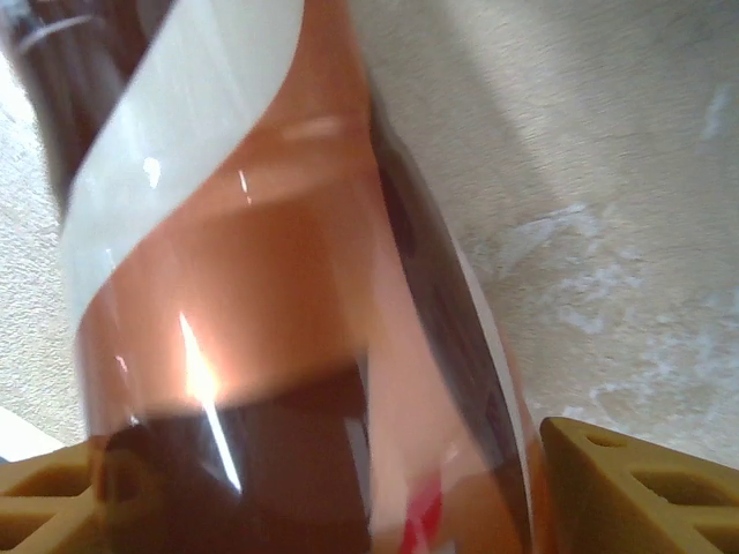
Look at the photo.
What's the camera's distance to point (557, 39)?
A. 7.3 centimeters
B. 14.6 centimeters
A
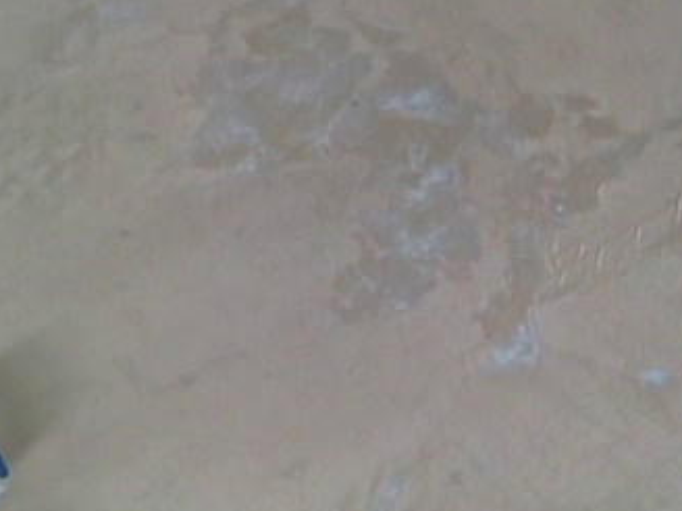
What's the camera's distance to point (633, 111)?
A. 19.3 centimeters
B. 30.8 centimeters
B
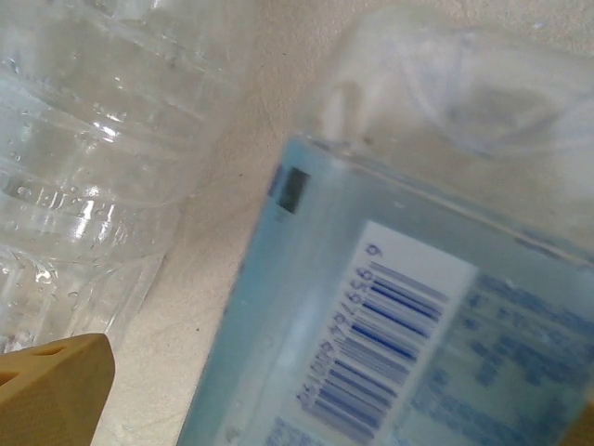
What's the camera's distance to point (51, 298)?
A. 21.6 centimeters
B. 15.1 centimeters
B
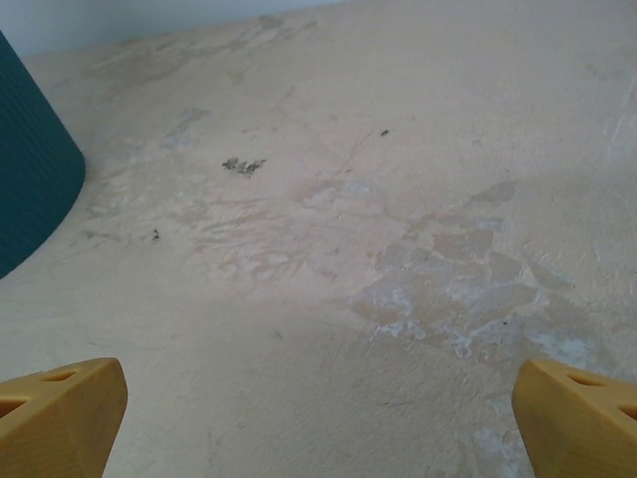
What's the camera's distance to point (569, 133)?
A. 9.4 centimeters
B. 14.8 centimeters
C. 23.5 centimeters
C
